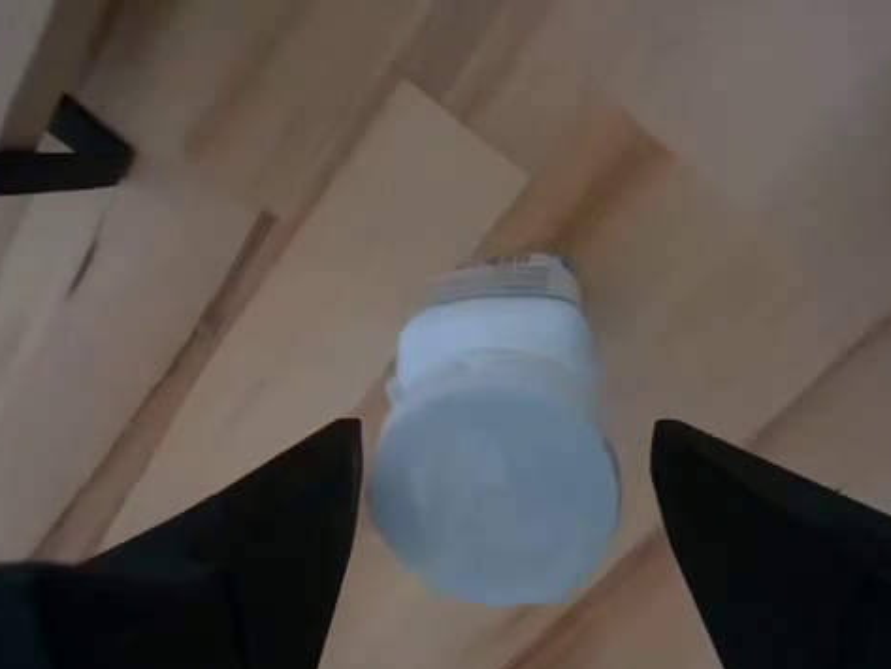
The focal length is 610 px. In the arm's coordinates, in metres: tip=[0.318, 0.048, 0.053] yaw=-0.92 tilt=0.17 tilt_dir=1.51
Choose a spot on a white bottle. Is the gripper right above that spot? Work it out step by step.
White bottle: at (496, 473)
Going straight down, the gripper lands at: (516, 451)
Error right in the image ≈ -0.003 m
Error up in the image ≈ 0.003 m
Image right, in the arm's axes = (cos(yaw), sin(yaw)) = (cos(-0.92), sin(-0.92)) = (0.606, -0.796)
Image up, in the arm's axes = (-sin(yaw), cos(yaw)) = (0.796, 0.606)
Move = error right × image right + error up × image up = -0.003 × (0.606, -0.796) + 0.003 × (0.796, 0.606) = (0.001, 0.004) m
Goal = tip + move = (0.318, 0.048) + (0.001, 0.004) = (0.319, 0.052) m
Distance to move = √(0.001² + 0.004²) = 0.004 m
Lined up (within 0.02 m)? 0.004 < 0.02, so yes
